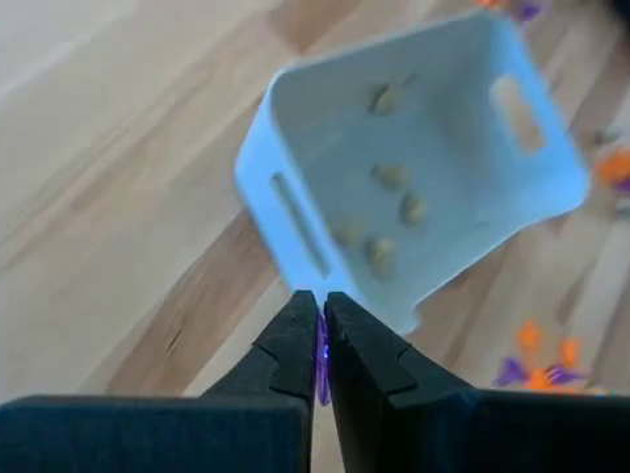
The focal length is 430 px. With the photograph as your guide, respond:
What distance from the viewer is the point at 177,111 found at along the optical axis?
0.256 meters

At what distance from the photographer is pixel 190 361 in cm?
23.1

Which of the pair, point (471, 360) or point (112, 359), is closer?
point (112, 359)

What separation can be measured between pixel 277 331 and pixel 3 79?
0.233 m

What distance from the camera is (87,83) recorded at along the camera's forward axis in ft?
0.769

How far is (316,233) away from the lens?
19.7 centimetres

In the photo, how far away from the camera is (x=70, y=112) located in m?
0.227

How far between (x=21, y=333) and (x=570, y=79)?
51.6cm

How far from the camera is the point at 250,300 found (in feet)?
0.831

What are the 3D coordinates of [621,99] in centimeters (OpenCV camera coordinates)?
(33.0, -14.8, 48.3)

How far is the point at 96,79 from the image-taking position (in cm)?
23.7

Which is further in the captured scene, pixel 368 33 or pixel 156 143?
pixel 368 33

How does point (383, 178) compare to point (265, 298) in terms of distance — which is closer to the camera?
point (265, 298)

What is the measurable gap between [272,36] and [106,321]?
8.57 inches

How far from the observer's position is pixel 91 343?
211 mm

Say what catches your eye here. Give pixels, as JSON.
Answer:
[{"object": "small purple trinket", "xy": [320, 361]}]

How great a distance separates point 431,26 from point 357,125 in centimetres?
8.2

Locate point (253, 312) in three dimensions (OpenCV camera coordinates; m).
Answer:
(-0.037, 0.045, 0.253)
